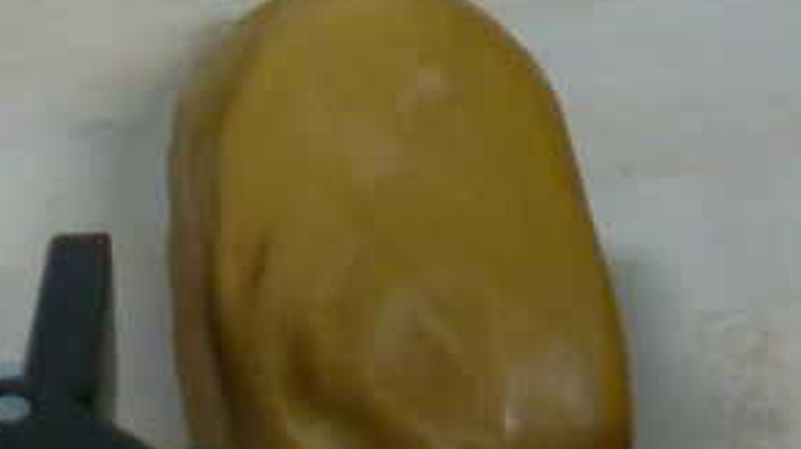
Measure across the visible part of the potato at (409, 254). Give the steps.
Actual size ≈ 4.9 cm
Edges: (170, 279), (597, 235)
Size in the image = √((597 − 170)² + (279 − 235)²) = 429 px
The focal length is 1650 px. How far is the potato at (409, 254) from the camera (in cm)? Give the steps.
Distance = focal length × actual size / size in the image = 1650 × 4.9 / 429 = 18.8 cm
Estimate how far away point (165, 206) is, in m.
0.22
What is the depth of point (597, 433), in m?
0.17
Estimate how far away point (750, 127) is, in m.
0.23
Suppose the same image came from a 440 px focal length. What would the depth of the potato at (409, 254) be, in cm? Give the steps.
Distance = focal length × actual size / size in the image = 440 × 4.9 / 429 = 5.0 cm
